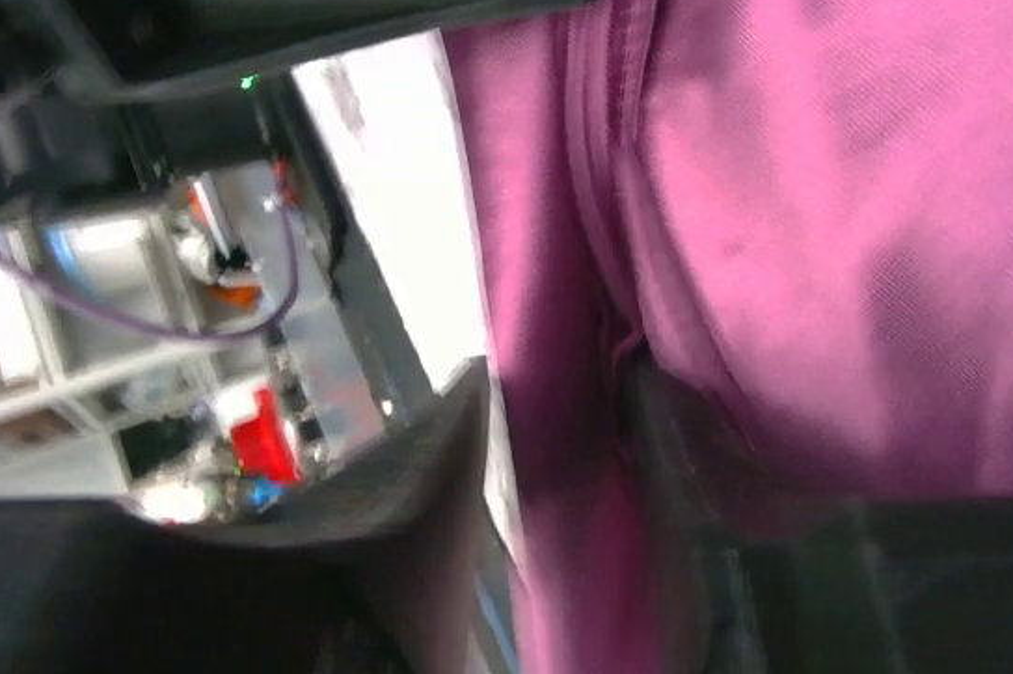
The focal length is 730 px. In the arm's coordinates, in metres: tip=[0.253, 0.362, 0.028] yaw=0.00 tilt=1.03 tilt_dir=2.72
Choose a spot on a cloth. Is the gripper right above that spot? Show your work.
Cloth: pixel (848, 151)
Going straight down, the gripper lands at: (629, 346)
Error right in the picture: about 0.048 m
Error up in the picture: about 0.059 m
Picture right, in the arm's axes = (cos(yaw), sin(yaw)) = (cos(0.00), sin(0.00)) = (1.000, 0.000)
Picture up, in the arm's axes = (-sin(yaw), cos(yaw)) = (0.000, 1.000)
Move = error right * picture right + error up * picture up = 0.048 * (1.000, 0.000) + 0.059 * (0.000, 1.000) = (0.048, 0.059) m
Target = tip + move = (0.253, 0.362) + (0.048, 0.059) = (0.301, 0.421) m
Distance to move = sqrt(0.048^2 + 0.059^2) = 0.076 m
Lined up (within 0.02 m)? 0.076 >= 0.02, so no
